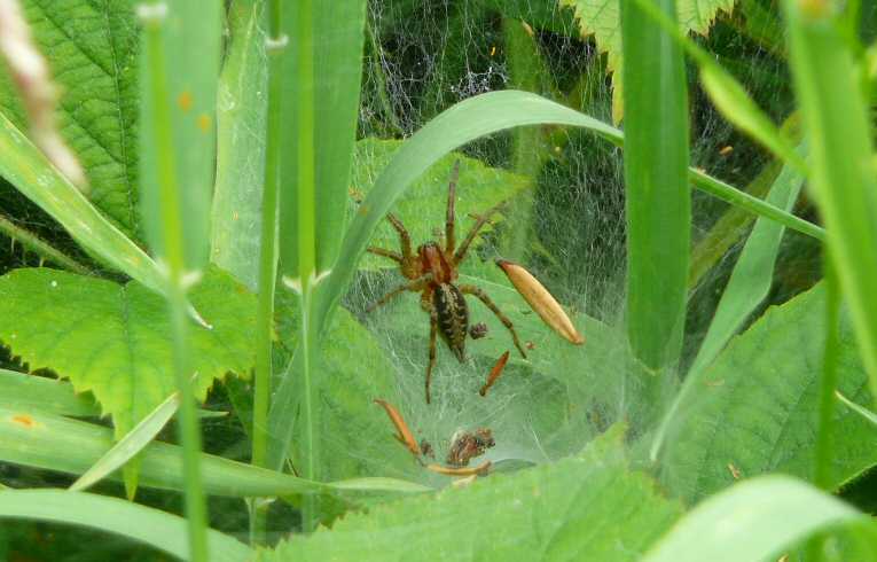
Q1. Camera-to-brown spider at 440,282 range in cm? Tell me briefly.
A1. About 23.7 centimeters from the camera.

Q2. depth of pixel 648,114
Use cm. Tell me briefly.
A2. The camera is 18.0 centimeters from pixel 648,114.

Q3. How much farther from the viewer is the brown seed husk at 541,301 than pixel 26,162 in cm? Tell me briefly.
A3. 3.8 centimeters behind.

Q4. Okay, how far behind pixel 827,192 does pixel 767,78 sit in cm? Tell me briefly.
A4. 12.6 centimeters farther.

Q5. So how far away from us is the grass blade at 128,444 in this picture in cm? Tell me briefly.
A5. About 18.2 centimeters from the camera.

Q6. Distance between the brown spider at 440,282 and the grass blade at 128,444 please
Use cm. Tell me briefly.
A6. About 6.9 centimeters, straight-line.

